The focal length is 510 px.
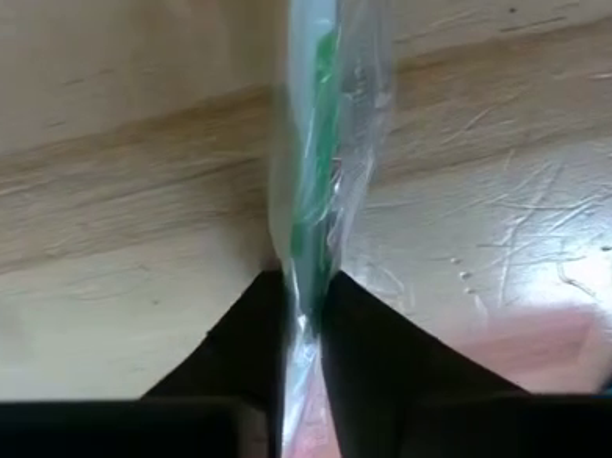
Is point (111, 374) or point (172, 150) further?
point (111, 374)

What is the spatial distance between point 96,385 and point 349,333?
0.072 m

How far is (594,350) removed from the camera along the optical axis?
0.141m

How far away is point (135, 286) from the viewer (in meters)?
0.101

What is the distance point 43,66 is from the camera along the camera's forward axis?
70mm

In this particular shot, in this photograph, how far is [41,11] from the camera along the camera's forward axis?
0.065 m

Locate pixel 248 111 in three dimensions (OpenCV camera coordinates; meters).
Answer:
(-0.009, -0.019, 0.080)

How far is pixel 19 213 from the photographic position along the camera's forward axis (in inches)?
3.35

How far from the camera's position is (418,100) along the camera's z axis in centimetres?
8.4

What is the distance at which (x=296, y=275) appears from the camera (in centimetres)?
10.3

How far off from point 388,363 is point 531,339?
0.079 metres

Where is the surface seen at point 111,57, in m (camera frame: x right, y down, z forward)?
(-0.028, -0.025, 0.071)

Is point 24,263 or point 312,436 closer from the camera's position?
point 24,263

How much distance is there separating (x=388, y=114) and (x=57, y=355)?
8.8 cm

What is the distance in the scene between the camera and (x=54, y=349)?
0.109m

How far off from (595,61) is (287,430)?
0.374 feet

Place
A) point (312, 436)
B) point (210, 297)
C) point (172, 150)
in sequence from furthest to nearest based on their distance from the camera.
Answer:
1. point (312, 436)
2. point (210, 297)
3. point (172, 150)
